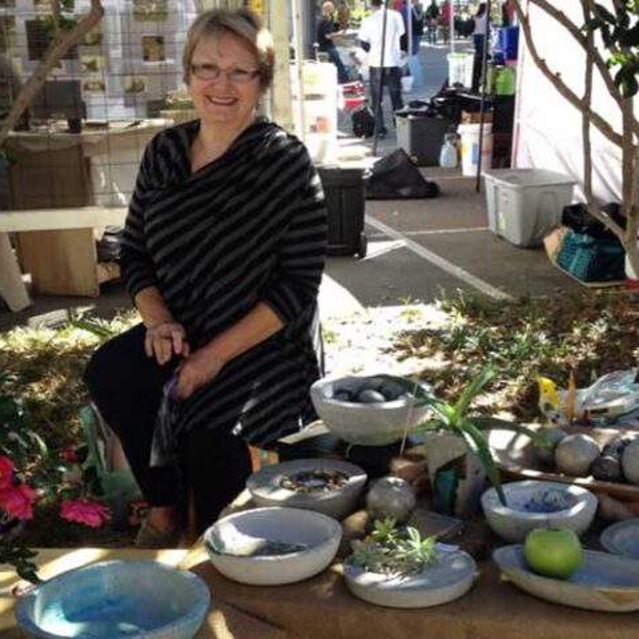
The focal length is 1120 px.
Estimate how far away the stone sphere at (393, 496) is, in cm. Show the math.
Opposite edges: (365, 500), (416, 500)
Physical size ≈ 9.7 cm
Size in pixels = 416 − 365 = 51 px
Distance from the camera = focal length × physical size ÷ size in pixels = 1120 × 9.7 ÷ 51 = 213.0 cm
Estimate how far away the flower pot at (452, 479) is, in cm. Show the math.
Opposite edges: (450, 432), (462, 517)
Physical size ≈ 17.0 cm
Size in pixels = √((462 − 450)² + (517 − 432)²) = 86 px
Distance from the camera = focal length × physical size ÷ size in pixels = 1120 × 17.0 ÷ 86 = 221.4 cm
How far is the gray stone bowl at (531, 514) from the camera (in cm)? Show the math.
Opposite edges: (483, 514), (598, 500)
Physical size ≈ 21.4 cm
Size in pixels = √((598 − 483)² + (514 − 500)²) = 116 px
Distance from the camera = focal length × physical size ÷ size in pixels = 1120 × 21.4 ÷ 116 = 206.6 cm
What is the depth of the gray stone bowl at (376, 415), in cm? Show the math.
Opposite edges: (315, 410), (428, 410)
Physical size ≈ 24.1 cm
Size in pixels = 428 − 315 = 113 px
Distance from the camera = focal length × physical size ÷ size in pixels = 1120 × 24.1 ÷ 113 = 238.9 cm
